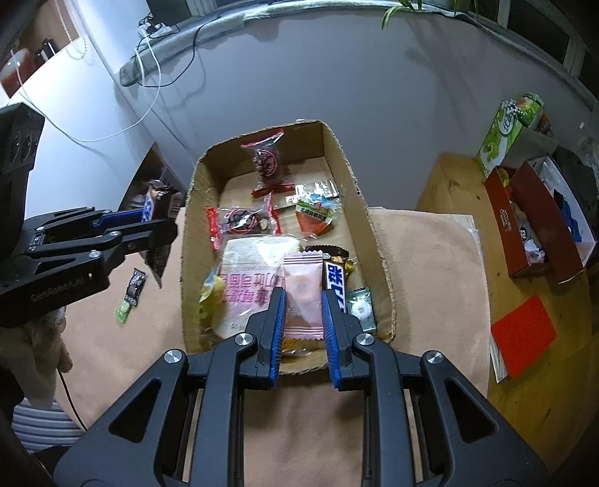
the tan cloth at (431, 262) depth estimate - 22.1cm
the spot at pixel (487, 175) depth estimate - 51.1cm
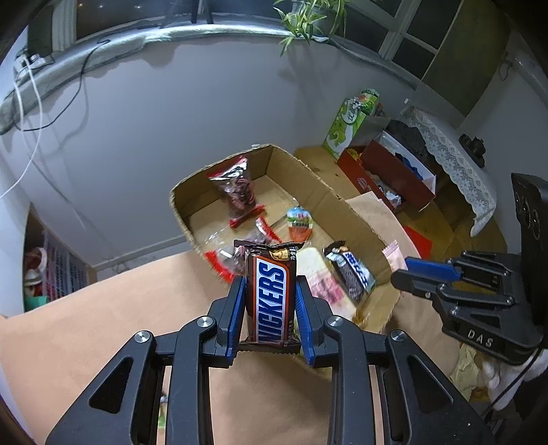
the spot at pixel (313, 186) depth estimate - 27.4cm
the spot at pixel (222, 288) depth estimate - 22.9cm
